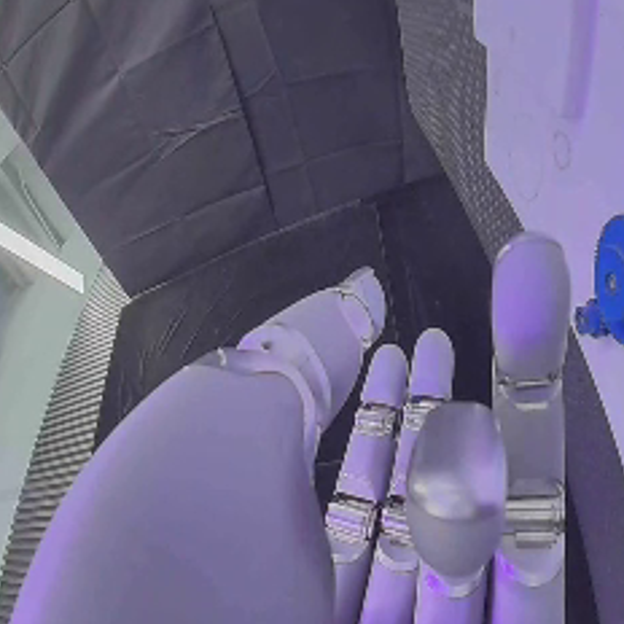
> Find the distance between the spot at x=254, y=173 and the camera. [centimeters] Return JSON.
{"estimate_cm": 125.2}
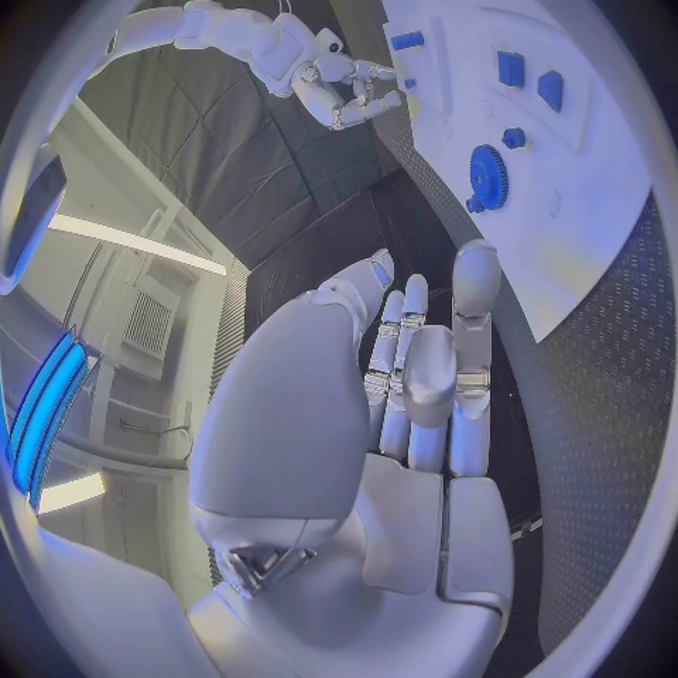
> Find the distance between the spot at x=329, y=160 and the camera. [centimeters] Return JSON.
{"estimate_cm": 97.3}
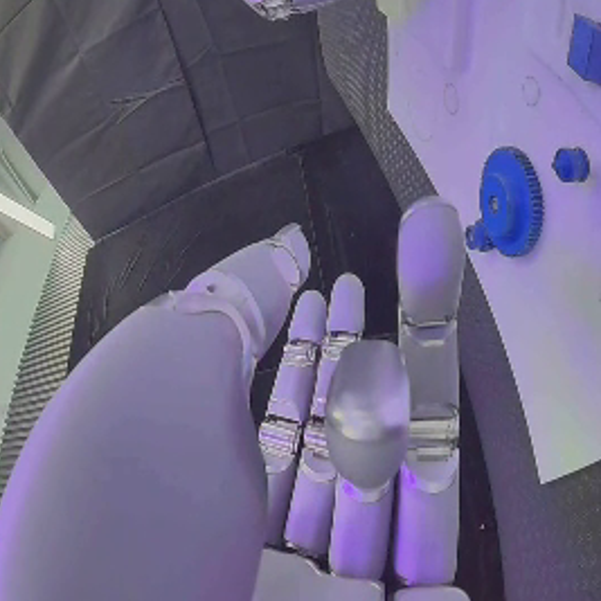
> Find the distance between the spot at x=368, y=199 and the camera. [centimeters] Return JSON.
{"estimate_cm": 102.0}
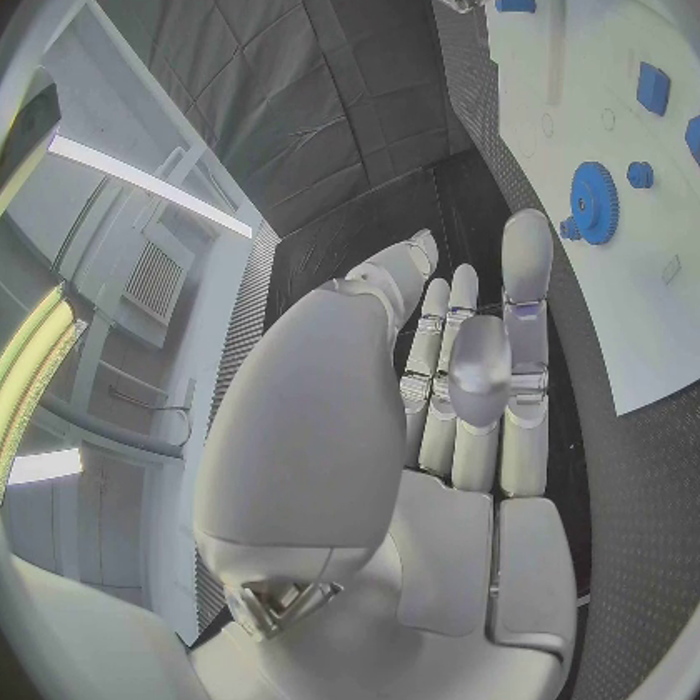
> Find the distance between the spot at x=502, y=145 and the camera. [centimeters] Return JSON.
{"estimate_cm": 26.0}
